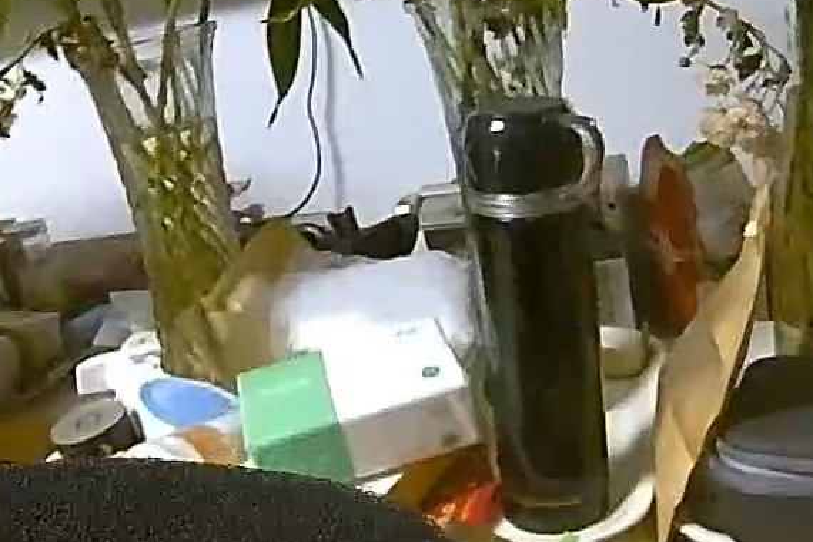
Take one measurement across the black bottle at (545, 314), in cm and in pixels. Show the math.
Actual size ≈ 6.2 cm
Edges: (484, 316), (598, 314)
Size in pixels = √((598 - 484)² + (316 - 314)²) = 114 px
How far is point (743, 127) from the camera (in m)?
0.49
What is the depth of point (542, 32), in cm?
61.4
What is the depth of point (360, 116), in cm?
128.0
